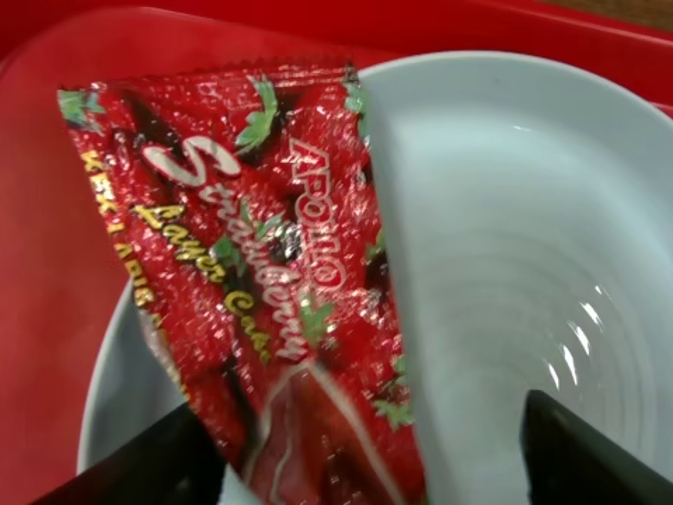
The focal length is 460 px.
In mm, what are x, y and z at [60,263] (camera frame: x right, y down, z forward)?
(-64, 2, 111)

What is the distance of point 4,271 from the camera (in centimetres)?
10.9

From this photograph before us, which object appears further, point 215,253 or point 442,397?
point 442,397

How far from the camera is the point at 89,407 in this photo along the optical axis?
93mm

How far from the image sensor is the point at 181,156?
0.089m

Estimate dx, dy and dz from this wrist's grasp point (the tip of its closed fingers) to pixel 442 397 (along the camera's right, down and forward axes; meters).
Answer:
(0.021, 0.005, 0.026)

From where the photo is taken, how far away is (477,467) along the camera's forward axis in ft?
0.397

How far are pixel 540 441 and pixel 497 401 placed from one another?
0.043 m

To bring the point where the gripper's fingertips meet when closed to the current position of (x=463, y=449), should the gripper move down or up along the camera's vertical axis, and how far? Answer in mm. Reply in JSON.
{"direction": "down", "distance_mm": 20}

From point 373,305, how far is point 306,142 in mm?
36

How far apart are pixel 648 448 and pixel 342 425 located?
10.5 centimetres

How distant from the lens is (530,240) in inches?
4.98

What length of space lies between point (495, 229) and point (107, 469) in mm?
104

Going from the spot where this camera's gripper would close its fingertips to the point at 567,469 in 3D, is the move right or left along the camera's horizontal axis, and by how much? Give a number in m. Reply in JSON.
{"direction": "right", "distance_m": 0.030}

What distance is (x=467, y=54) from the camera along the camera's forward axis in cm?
10.9

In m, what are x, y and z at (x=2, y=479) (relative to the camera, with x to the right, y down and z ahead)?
(-0.074, 0.050, 0.107)

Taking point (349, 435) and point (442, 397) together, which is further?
point (442, 397)

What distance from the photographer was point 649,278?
5.10 inches

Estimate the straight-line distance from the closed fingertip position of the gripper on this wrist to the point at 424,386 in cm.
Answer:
3.0

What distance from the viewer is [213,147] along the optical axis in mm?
91

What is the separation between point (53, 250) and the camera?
0.111 m

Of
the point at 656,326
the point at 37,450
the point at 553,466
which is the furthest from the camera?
the point at 656,326

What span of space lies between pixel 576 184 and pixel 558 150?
0.038 ft

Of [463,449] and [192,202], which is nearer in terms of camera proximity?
[192,202]

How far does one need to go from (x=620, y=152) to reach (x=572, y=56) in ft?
0.103

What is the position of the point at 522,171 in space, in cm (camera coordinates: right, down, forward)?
(5.3, -2.3, 12.6)

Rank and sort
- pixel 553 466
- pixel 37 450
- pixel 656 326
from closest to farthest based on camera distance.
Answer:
pixel 553 466
pixel 37 450
pixel 656 326
